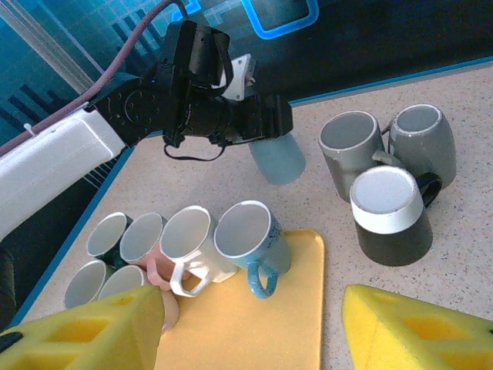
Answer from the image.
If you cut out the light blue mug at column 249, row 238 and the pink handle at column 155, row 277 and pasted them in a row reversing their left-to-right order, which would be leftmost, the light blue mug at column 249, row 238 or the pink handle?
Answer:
The light blue mug.
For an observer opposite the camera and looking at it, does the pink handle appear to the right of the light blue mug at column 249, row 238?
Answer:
Yes.
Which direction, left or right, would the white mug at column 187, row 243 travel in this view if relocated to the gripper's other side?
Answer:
Right.
